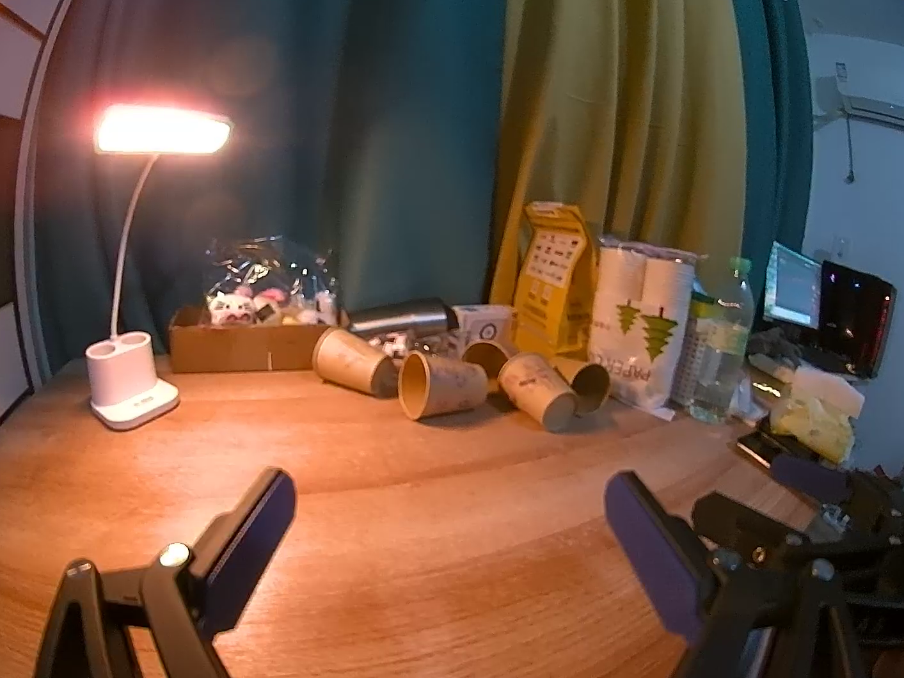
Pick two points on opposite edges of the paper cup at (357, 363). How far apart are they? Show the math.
Physical size ≈ 5.9 cm
Endpoints: (349, 387), (365, 341)
Apparent size = √((365 - 349)² + (387 - 341)²) = 49 px
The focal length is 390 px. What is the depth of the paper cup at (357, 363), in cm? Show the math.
Depth = focal length · physical size / apparent size = 390 · 5.9 / 49 = 47.0 cm
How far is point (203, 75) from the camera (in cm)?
36.1
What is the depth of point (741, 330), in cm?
42.0
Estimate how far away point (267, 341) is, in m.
0.48
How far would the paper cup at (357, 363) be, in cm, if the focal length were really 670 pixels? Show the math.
Depth = focal length · physical size / apparent size = 670 · 5.9 / 49 = 80.7 cm
